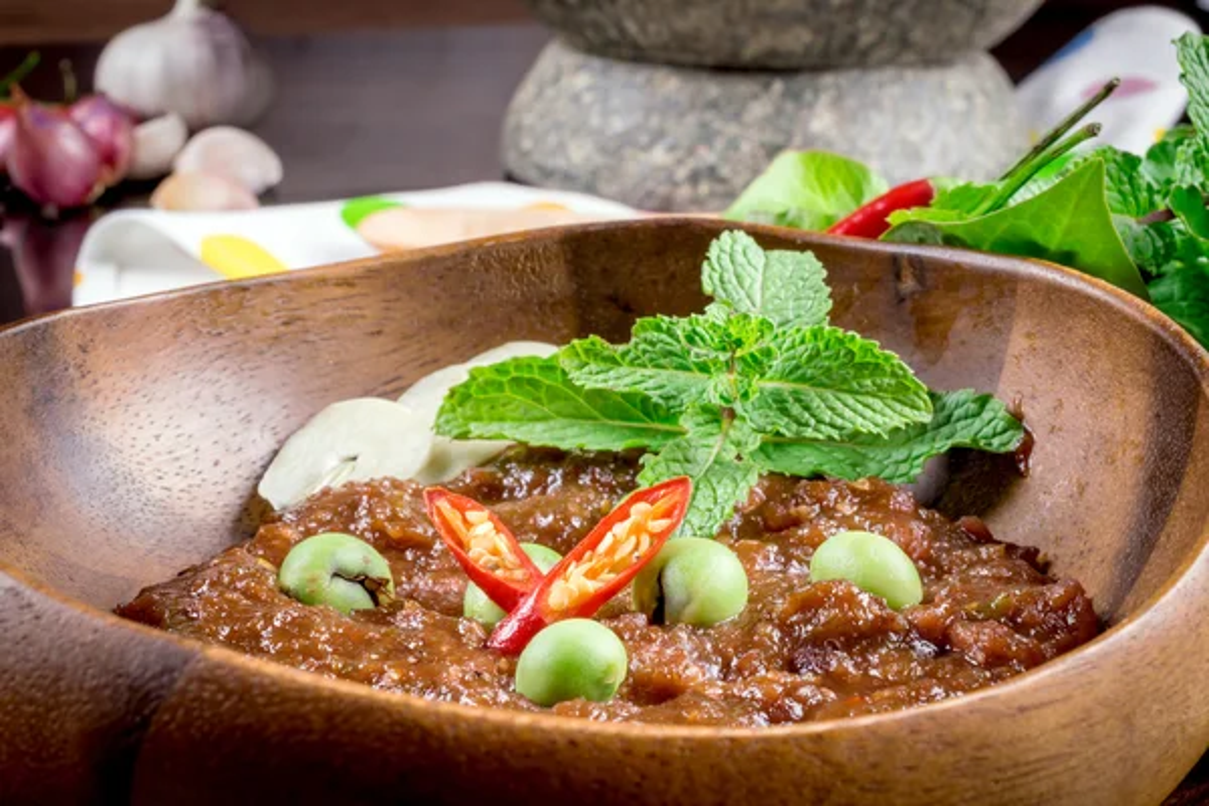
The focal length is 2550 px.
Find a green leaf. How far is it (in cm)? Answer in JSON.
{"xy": [901, 444], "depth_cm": 31.6}
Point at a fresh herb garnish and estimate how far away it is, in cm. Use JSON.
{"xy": [732, 393], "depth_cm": 31.1}
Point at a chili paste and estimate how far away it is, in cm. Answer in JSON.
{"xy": [665, 665], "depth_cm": 26.3}
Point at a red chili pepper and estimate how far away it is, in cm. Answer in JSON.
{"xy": [599, 563], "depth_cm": 27.9}
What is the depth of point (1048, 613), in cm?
28.1
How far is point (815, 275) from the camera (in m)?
0.326
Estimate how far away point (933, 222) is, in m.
0.342
